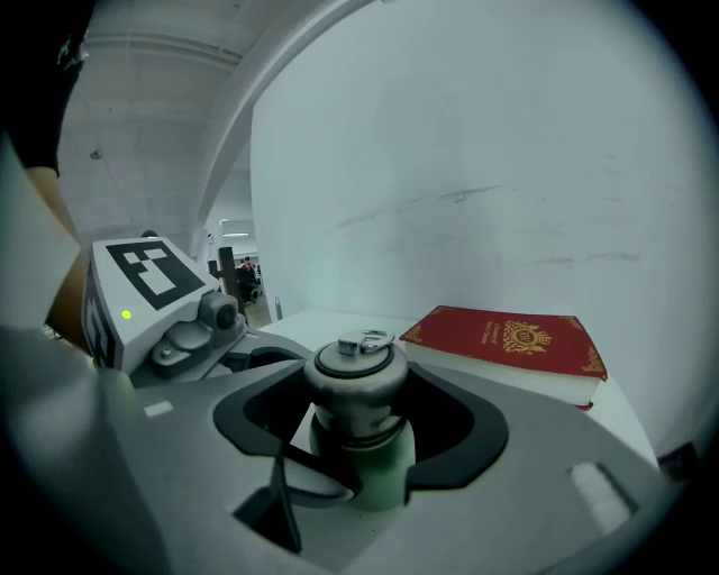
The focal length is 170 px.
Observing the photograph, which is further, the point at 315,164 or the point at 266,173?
the point at 266,173

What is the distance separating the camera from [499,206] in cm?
26.3

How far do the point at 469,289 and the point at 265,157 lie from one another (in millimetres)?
1027

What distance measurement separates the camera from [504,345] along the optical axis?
0.174 metres

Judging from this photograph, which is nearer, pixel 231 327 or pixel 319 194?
pixel 231 327

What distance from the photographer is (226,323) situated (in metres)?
0.098

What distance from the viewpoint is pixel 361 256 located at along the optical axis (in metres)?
0.474

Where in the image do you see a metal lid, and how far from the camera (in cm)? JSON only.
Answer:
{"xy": [357, 377], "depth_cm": 7.9}

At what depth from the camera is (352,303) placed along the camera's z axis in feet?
1.727

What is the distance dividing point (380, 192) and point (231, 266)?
6.786ft

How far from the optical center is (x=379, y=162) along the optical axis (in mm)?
383

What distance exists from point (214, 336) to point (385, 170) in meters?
0.459

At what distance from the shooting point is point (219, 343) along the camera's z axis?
3.64 inches

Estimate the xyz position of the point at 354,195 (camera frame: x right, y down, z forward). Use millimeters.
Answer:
(-19, -243, 446)

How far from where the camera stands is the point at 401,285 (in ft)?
1.382

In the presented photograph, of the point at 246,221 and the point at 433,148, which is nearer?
the point at 433,148

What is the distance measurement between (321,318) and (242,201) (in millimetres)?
4822

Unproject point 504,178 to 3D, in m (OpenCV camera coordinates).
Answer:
(0.282, -0.206, 0.242)
